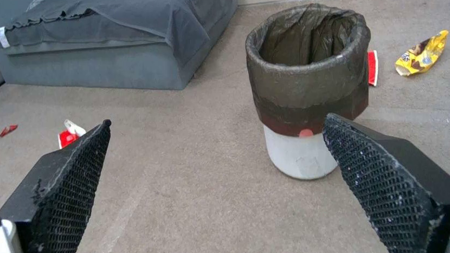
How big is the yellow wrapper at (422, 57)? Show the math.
True size ≈ 18.2 cm
Endpoints: (398, 72), (445, 43)
Size in the image = √((445 - 398)² + (72 - 43)²) = 55 px
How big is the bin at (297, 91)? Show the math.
True size ≈ 25.3 cm
Endpoints: (252, 91), (367, 91)
Size in the image = 367 - 252 = 115 px
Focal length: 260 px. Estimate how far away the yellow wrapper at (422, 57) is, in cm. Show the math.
Depth = focal length × true size / size in the image = 260 × 18.2 / 55 = 86.0 cm
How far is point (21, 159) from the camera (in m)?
1.133
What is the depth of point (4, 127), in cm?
137.6
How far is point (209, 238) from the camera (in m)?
0.645
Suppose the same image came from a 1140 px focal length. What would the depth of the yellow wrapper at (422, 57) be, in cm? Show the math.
Depth = focal length × true size / size in the image = 1140 × 18.2 / 55 = 377.2 cm
